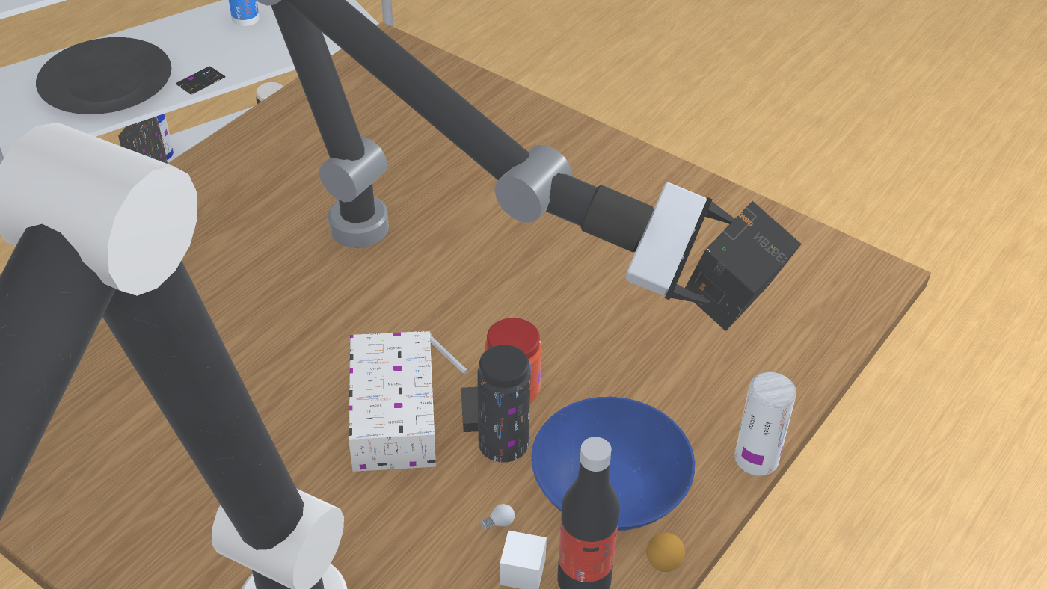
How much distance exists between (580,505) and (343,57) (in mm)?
1085

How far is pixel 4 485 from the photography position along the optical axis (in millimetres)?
798

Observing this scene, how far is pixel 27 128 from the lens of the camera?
8.108 feet

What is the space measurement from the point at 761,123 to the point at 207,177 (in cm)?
154.3

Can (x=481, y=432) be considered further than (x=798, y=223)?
No

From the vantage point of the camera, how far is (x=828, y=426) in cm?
238.2

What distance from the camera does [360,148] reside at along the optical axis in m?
1.719

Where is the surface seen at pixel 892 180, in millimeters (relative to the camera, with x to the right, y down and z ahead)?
(829, -256, 2890)

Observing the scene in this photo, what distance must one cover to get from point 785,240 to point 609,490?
0.330m

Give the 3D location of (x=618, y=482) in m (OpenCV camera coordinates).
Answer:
(0.112, 0.222, 1.515)

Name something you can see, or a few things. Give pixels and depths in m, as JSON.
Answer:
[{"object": "bowl", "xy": [636, 458], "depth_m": 1.537}, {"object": "bottle", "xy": [589, 522], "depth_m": 1.304}]

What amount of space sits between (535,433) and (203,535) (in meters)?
0.408

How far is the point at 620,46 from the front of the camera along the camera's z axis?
3246 mm

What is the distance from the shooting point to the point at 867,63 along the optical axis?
3210mm

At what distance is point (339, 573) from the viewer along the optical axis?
4.555 feet

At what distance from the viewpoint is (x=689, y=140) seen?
9.774ft

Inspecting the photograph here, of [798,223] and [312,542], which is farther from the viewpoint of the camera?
[798,223]

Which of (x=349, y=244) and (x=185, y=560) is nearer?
(x=185, y=560)
